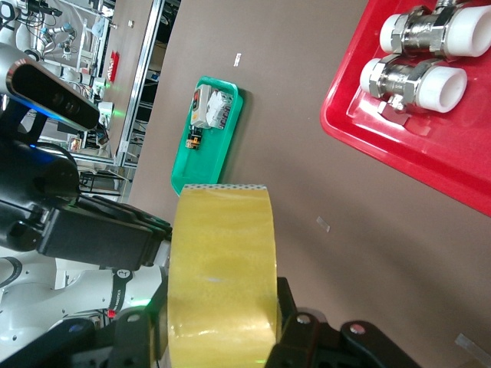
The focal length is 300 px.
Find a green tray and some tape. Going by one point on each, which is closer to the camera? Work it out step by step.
Green tray: at (196, 166), depth: about 82.9 cm
Tape: at (222, 310), depth: about 12.9 cm
Compare the depths: 12.9 < 82.9
Closer: tape
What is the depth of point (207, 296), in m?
0.129
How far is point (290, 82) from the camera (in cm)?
53.7
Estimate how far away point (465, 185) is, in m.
0.269
